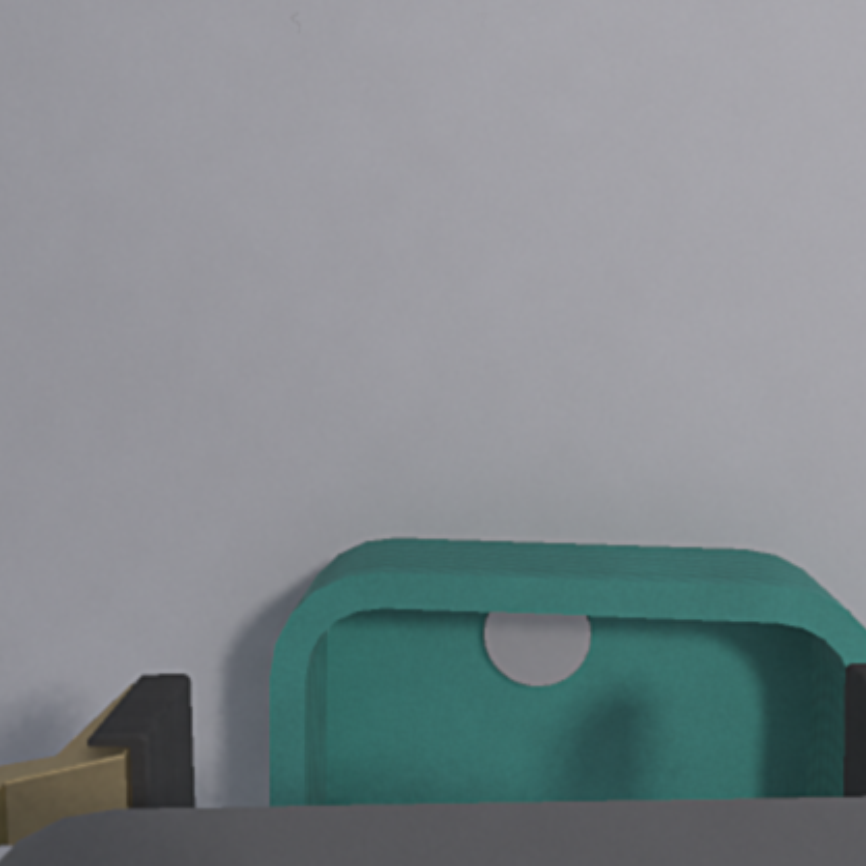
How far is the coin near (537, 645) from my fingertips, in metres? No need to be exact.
Approximately 0.06 metres.
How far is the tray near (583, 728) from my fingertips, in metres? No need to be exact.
Approximately 0.07 metres.
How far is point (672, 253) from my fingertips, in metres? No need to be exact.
Approximately 0.10 metres.
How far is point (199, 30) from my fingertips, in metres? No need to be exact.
Approximately 0.15 metres.
